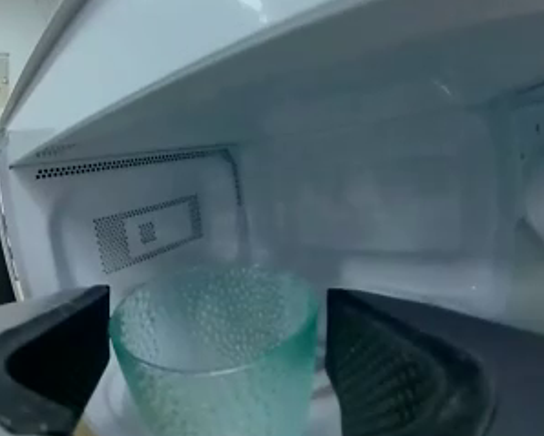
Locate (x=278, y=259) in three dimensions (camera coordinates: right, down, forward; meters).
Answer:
(0.009, 0.054, 0.366)

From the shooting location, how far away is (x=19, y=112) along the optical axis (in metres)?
0.088

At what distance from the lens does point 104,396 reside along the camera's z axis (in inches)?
6.58

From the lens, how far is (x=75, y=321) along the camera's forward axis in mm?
65

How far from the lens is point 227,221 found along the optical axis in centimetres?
35.0

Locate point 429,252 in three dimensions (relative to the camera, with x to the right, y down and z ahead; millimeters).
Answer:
(158, 39, 275)

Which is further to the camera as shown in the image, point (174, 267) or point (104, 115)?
point (174, 267)

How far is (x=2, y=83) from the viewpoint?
1.479 meters

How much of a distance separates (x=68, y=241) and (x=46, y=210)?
0.112 ft

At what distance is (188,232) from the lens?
0.317 meters

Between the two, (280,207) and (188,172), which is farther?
(280,207)

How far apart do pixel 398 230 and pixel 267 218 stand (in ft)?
0.508

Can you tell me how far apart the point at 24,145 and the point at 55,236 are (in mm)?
102

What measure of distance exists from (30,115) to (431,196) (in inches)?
12.19

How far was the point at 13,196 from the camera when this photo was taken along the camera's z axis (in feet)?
0.448

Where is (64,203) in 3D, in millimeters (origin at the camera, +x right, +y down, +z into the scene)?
(-155, -4, 173)

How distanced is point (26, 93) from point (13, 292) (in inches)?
6.20

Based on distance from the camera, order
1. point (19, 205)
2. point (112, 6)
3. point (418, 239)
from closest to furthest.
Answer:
point (112, 6) < point (19, 205) < point (418, 239)

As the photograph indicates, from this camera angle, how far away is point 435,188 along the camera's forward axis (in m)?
0.255

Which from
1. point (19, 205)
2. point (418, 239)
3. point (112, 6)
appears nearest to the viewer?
point (112, 6)

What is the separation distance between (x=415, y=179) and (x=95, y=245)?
302 millimetres

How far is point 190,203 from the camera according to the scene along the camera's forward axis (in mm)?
315

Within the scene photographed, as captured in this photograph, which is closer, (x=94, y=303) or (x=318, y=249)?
(x=94, y=303)
